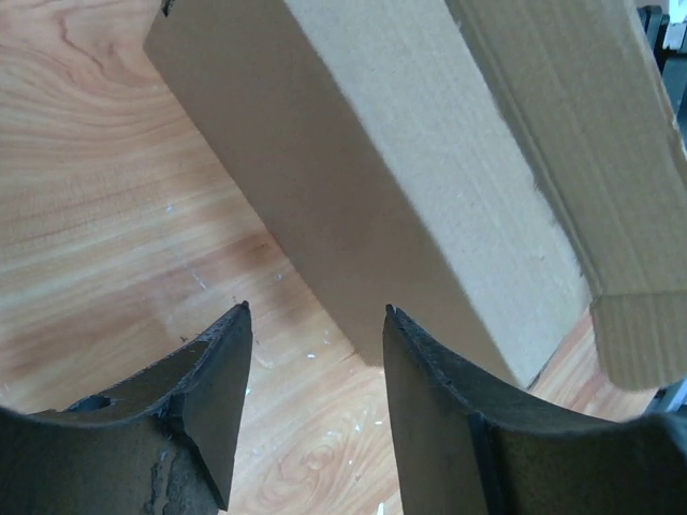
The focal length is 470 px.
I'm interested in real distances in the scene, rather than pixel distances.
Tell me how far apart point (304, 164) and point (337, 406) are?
0.119 metres

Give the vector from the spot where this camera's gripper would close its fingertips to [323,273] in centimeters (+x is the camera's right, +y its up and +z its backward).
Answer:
(-0.1, 1.2, -5.7)

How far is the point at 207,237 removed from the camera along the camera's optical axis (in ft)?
0.633

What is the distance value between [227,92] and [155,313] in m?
0.088

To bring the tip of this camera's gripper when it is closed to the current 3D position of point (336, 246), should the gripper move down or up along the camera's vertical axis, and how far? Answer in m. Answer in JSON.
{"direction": "up", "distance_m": 0.023}

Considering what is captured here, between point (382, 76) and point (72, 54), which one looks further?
point (72, 54)

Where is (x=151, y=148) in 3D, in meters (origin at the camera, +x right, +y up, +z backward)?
(-0.077, 0.044, -0.183)

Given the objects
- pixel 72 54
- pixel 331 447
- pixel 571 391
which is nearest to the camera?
pixel 72 54

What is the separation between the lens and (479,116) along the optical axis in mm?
174

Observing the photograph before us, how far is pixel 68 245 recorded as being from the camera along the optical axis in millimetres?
161

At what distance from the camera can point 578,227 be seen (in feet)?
0.654

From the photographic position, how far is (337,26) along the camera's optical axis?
0.457ft

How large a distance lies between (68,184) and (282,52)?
0.091m

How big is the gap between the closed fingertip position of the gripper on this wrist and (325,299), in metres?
0.070

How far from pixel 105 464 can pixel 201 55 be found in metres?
0.153

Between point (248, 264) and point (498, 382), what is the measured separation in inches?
5.34

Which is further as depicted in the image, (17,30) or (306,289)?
(306,289)

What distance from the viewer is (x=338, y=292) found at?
209 mm

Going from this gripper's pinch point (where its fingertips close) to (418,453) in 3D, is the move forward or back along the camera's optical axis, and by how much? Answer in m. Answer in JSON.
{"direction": "back", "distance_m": 0.052}

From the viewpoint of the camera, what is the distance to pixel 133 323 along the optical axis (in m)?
0.171

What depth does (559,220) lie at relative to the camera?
198 millimetres

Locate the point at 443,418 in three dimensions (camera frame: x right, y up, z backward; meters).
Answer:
(0.017, -0.027, -0.078)

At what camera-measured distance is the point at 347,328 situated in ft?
0.740

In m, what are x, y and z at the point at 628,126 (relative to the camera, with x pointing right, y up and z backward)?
(0.106, 0.049, -0.177)

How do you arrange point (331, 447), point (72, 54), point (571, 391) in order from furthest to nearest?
point (571, 391) > point (331, 447) > point (72, 54)

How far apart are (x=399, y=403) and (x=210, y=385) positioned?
0.165 feet
